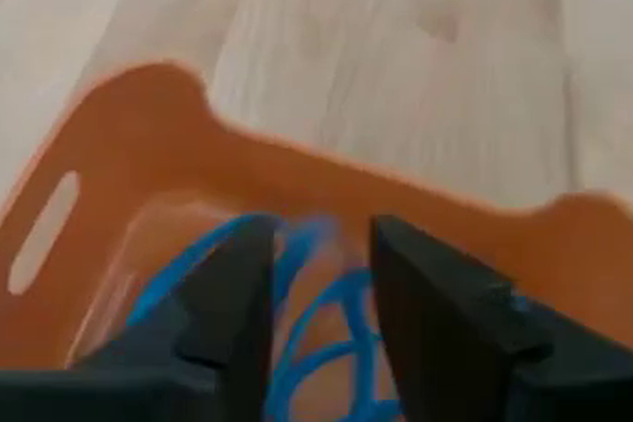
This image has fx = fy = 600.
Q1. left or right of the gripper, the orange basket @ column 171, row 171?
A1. I'm going with left.

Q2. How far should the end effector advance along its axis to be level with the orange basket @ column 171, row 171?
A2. Approximately 7.9 centimetres.

